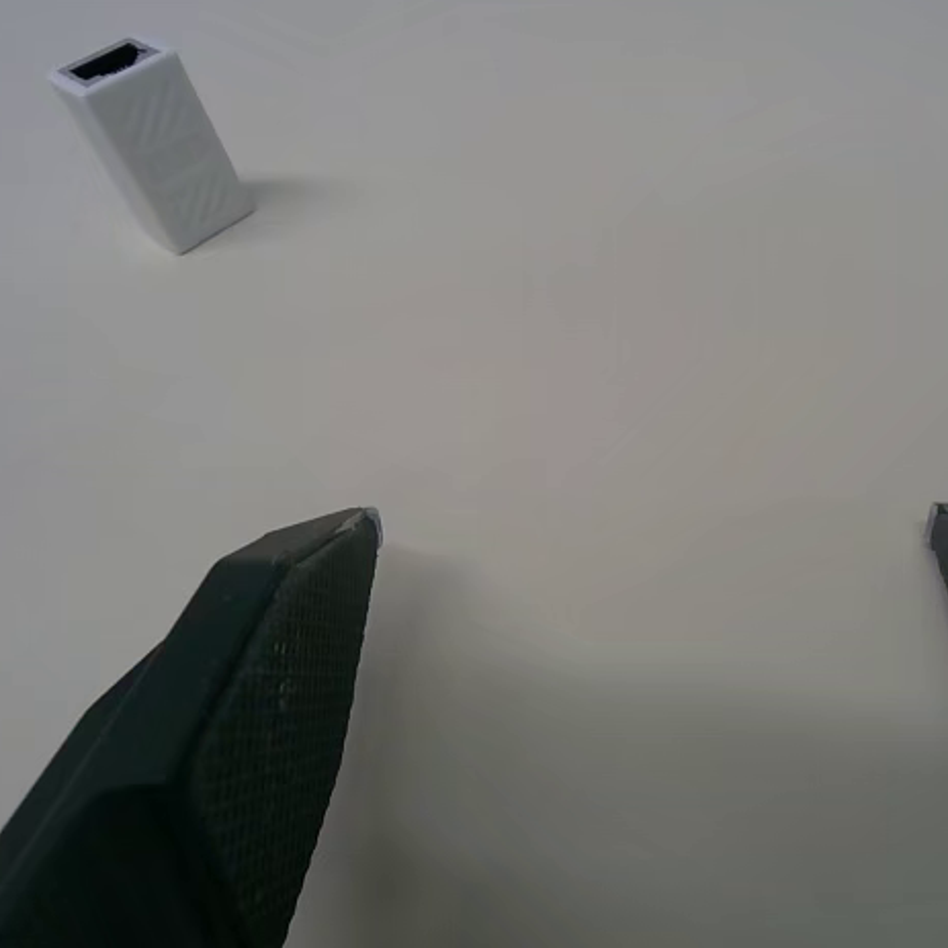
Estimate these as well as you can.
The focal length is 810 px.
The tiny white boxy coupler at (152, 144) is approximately 2.0 cm in width.
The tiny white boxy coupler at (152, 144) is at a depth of 14.3 cm.
